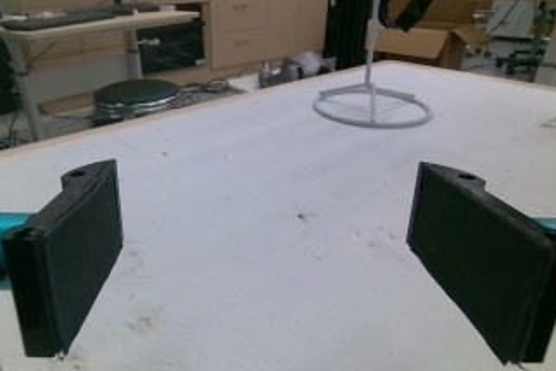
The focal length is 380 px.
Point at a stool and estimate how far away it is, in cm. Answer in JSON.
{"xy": [130, 99], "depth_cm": 126.2}
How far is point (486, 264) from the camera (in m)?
0.074
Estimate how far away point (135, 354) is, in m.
0.168
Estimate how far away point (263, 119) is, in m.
0.434
